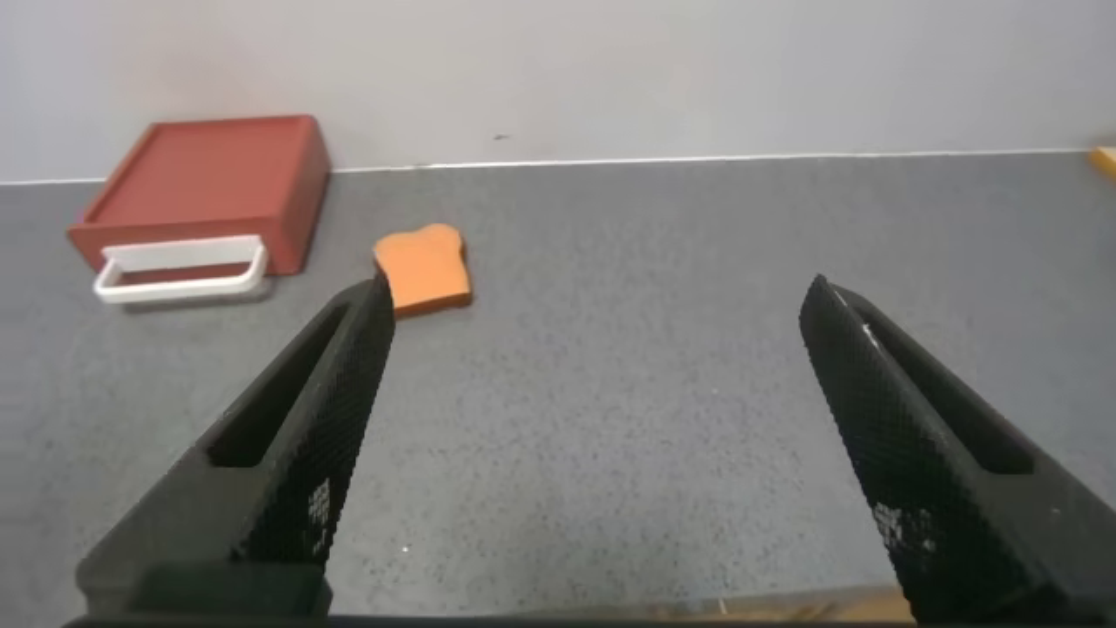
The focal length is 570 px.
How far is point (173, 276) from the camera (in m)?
0.58
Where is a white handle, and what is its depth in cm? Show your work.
Location: (183, 253)
Edge pixels: (99, 276), (266, 262)
Size in pixels = sqrt((266 - 99)^2 + (276 - 262)^2) = 168 px
Actual size: about 15.7 cm
Distance = focal length * actual size / size in pixels = 570 * 15.7 / 168 = 53.3 cm
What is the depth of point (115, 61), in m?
0.63
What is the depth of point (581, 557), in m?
0.40
